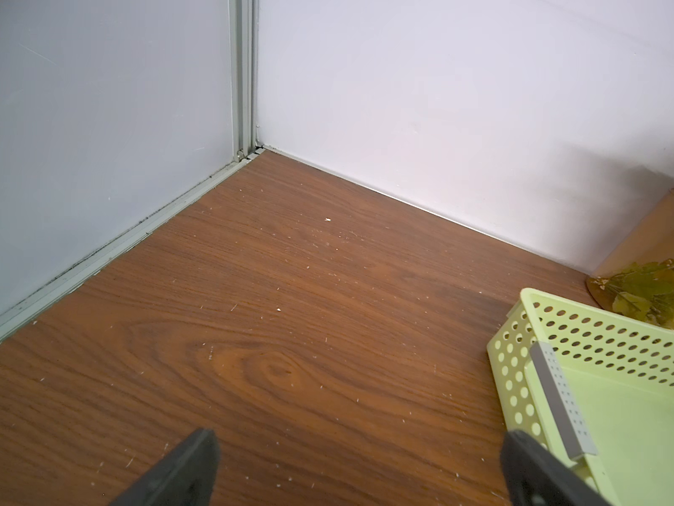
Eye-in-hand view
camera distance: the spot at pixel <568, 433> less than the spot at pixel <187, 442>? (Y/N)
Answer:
N.
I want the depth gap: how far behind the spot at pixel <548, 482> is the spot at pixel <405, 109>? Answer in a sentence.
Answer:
The depth gap between the spot at pixel <548, 482> and the farther spot at pixel <405, 109> is 0.414m.
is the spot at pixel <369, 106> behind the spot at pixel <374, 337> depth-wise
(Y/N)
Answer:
Y.
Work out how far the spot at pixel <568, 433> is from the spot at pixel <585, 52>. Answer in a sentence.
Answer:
The vector from the spot at pixel <568, 433> to the spot at pixel <585, 52> has a length of 0.457m.
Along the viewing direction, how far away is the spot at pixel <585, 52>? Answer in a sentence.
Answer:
Seen from the camera, the spot at pixel <585, 52> lies at a depth of 0.373m.
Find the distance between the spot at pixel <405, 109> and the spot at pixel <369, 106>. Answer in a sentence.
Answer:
The 3D distance between the spot at pixel <405, 109> and the spot at pixel <369, 106> comes to 0.061m.
